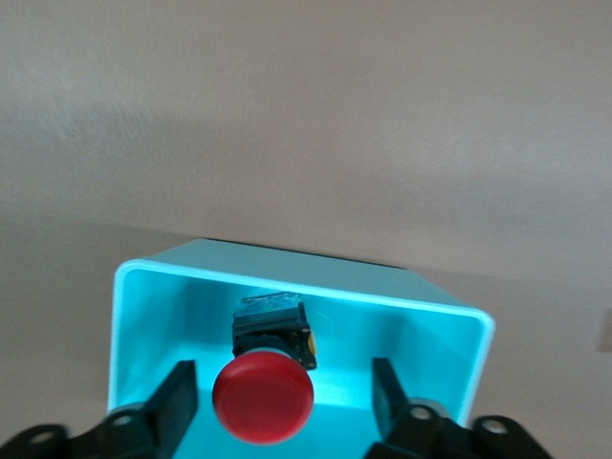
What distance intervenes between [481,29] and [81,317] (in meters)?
0.277

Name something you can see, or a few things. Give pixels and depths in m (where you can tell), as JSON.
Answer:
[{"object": "red button", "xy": [262, 396], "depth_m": 0.146}, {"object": "cyan box", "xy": [449, 315]}]

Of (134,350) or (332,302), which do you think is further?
(332,302)

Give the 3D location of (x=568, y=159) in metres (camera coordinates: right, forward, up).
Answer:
(0.147, 0.208, 0.042)

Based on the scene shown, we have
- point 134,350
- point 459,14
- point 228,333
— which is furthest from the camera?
point 228,333

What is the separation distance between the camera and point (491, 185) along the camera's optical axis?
0.690 ft

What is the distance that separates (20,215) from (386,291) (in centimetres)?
20.4

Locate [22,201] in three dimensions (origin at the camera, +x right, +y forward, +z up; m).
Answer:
(-0.159, 0.204, 0.018)

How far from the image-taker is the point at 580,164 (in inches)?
8.22

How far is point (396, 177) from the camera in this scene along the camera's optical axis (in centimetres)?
20.8

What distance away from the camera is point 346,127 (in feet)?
0.659

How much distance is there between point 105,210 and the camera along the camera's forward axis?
207 mm

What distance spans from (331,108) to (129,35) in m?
0.109

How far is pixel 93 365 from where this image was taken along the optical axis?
22.8 cm

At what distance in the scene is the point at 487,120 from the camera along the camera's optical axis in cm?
20.2

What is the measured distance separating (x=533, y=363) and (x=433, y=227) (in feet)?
0.381

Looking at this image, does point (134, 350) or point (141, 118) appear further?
point (141, 118)

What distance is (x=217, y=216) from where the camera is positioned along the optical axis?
0.686ft
